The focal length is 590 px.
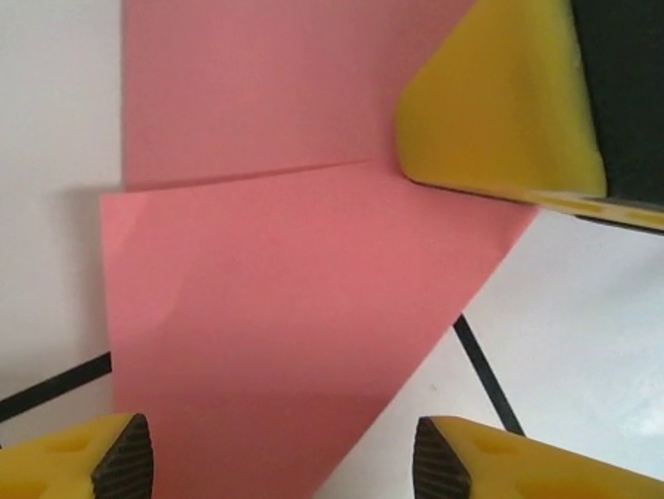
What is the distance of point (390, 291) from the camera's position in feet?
0.445

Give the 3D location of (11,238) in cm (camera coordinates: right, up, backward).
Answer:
(-6.5, 0.2, -11.2)

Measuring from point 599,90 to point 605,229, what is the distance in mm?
96

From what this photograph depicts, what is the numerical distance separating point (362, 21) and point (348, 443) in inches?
4.09

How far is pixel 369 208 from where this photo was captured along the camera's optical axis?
0.139m

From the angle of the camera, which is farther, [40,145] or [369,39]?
[369,39]

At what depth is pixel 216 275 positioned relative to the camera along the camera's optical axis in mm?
124

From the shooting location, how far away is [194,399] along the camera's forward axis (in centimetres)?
11.6

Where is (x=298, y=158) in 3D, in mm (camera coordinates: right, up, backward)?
(-8, 21, -137)

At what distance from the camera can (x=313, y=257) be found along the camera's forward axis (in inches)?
5.18

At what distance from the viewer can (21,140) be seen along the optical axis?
11.7 cm

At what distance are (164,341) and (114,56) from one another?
6.6 centimetres

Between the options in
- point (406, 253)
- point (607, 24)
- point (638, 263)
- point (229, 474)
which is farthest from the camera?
point (638, 263)

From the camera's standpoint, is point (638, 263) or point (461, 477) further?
point (638, 263)

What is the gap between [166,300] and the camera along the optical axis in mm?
119

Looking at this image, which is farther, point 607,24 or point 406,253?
point 406,253

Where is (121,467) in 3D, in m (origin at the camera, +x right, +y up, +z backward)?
(-0.029, -0.030, -0.078)

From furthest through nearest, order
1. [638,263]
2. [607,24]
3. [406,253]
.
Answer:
[638,263], [406,253], [607,24]

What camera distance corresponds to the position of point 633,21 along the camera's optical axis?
0.071 metres

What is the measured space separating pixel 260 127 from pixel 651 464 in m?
0.123

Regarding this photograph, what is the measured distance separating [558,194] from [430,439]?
3.9 centimetres

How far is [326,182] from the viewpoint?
0.449ft
